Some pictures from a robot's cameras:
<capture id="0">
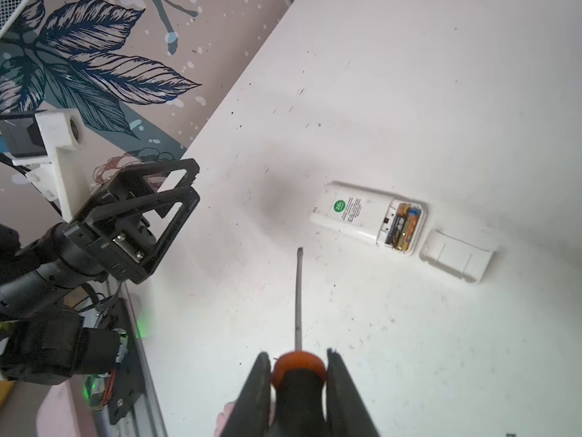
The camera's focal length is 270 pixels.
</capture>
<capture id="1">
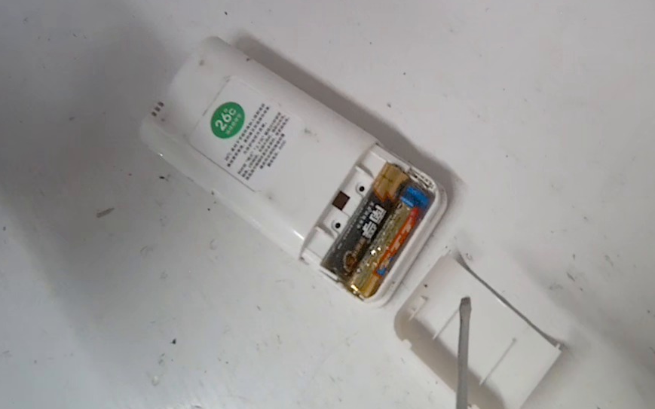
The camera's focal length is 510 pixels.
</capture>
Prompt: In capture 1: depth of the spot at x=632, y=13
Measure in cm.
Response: 18.7 cm.

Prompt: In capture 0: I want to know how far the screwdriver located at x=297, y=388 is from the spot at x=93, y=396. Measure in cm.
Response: 54.6 cm.

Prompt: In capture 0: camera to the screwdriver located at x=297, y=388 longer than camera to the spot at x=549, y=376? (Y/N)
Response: N.

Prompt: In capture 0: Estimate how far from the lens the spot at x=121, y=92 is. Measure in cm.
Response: 58.0 cm.

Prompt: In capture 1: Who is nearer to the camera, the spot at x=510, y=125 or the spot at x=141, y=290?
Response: The spot at x=510, y=125.

